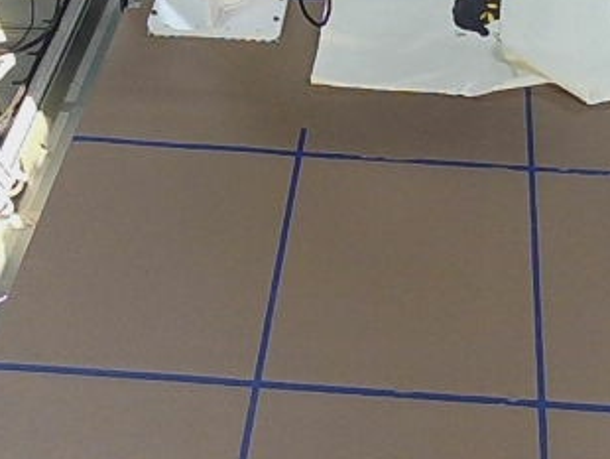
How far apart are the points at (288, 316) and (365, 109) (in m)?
0.414
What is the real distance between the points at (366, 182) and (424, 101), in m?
0.203
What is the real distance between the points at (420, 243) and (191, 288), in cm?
35.8
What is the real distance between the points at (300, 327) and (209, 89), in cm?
51.1
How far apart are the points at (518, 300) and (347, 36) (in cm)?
61.8
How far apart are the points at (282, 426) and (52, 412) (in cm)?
31.9
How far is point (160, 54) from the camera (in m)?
1.392
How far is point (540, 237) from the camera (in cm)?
116.2
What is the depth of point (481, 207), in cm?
119.4
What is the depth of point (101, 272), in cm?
112.3
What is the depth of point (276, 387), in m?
1.021
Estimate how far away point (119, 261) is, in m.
1.135
